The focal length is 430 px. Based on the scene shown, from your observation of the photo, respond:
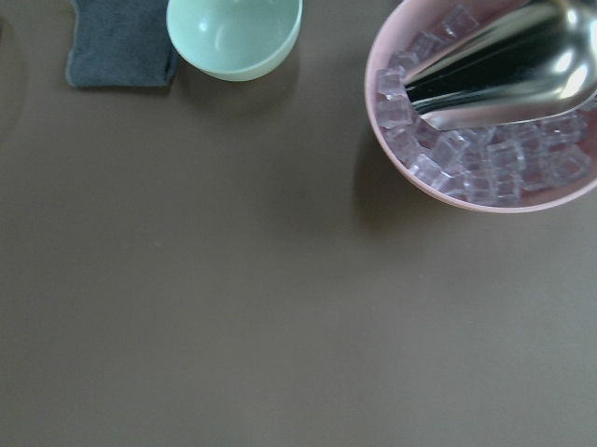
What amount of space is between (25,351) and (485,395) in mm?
457

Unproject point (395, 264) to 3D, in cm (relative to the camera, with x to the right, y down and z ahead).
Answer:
(9.1, 4.0, 40.8)

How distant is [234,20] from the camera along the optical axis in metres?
0.470

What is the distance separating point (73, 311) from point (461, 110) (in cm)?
42.2

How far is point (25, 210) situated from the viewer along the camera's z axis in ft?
1.568

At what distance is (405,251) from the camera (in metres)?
0.408

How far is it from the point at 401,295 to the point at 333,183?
12.6 centimetres

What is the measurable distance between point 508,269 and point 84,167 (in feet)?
1.469

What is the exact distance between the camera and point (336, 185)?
0.429 meters

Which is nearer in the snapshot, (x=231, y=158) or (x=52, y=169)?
(x=231, y=158)

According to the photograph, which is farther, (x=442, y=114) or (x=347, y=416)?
(x=347, y=416)

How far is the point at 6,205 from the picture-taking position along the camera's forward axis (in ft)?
1.583

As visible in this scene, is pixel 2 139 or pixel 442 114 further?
pixel 2 139

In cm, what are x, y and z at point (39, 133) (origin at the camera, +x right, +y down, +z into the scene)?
(-29.7, -10.1, 49.1)

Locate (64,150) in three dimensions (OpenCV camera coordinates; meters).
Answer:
(-0.263, -0.081, 0.483)

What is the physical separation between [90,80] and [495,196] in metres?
0.441

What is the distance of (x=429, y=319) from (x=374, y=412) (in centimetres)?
9.7

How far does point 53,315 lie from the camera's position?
1.485 ft

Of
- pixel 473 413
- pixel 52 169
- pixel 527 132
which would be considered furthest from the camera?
pixel 52 169

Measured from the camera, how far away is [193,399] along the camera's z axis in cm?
41.6

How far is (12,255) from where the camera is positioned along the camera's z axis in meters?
0.471

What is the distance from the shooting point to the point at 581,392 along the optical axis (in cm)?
36.7

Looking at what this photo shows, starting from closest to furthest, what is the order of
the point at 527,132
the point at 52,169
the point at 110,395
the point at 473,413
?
1. the point at 527,132
2. the point at 473,413
3. the point at 110,395
4. the point at 52,169
